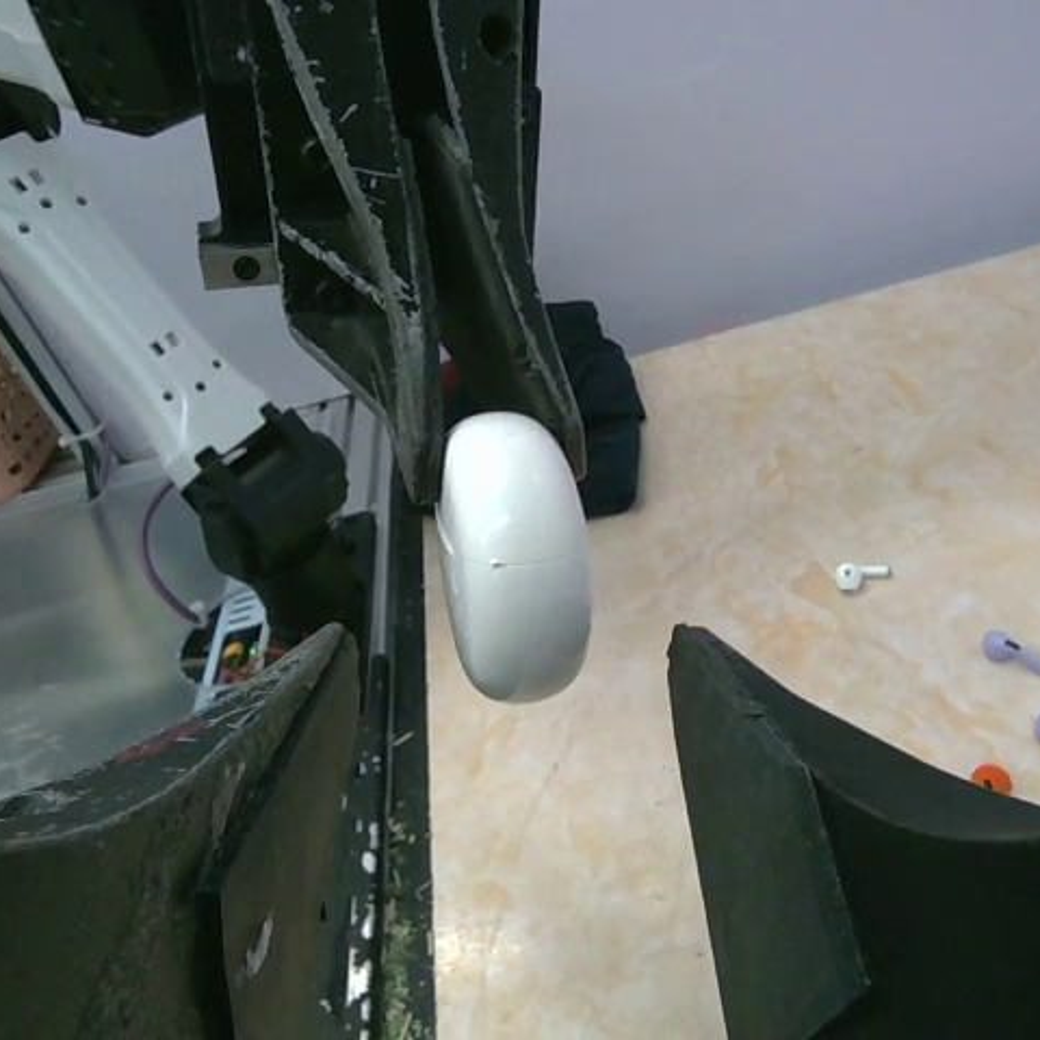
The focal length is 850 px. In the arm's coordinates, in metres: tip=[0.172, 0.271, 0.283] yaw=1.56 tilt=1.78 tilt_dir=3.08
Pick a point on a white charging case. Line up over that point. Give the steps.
White charging case: pixel (510, 518)
Where the gripper would land: (520, 642)
Offset right in the picture: about 0.005 m
Offset up in the picture: about -0.006 m, after correcting for the viewing angle (in raw pixels, the point is above the landing spot)
Picture right, in the arm's axes = (cos(yaw), sin(yaw)) = (cos(1.56), sin(1.56)) = (0.011, 1.000)
Picture up, in the arm's axes = (-sin(yaw), cos(yaw)) = (-1.000, 0.011)
Move = offset right * picture right + offset up * picture up = 0.005 * (0.011, 1.000) + (-0.006) * (-1.000, 0.011) = (0.006, 0.005) m
Goal = tip + move = (0.172, 0.271) + (0.006, 0.005) = (0.178, 0.276) m
Distance to move = sqrt(0.006^2 + 0.005^2) = 0.008 m
Lined up to begin with (within 0.02 m)? 0.008 < 0.02, so yes
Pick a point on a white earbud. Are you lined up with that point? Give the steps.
White earbud: pixel (852, 575)
Where the gripper would land: (520, 642)
Offset right in the picture: about 0.140 m
Offset up in the picture: about 0.266 m
Picture right, in the arm's axes = (cos(yaw), sin(yaw)) = (cos(1.56), sin(1.56)) = (0.011, 1.000)
Picture up, in the arm's axes = (-sin(yaw), cos(yaw)) = (-1.000, 0.011)
Move = offset right * picture right + offset up * picture up = 0.140 * (0.011, 1.000) + 0.266 * (-1.000, 0.011) = (-0.264, 0.143) m
Goal = tip + move = (0.172, 0.271) + (-0.264, 0.143) = (-0.092, 0.414) m
Distance to move = sqrt((-0.264)^2 + 0.143^2) = 0.300 m
Lined up (within 0.02 m)? 0.300 >= 0.02, so no
